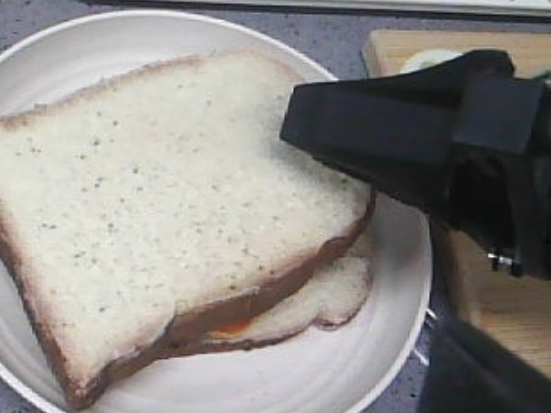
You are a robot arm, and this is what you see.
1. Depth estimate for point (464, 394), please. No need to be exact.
10 cm
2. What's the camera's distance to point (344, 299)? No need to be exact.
35 cm
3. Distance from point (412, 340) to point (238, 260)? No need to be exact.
8 cm
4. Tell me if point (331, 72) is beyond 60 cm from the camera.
No
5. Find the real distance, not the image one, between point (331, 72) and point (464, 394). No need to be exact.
34 cm
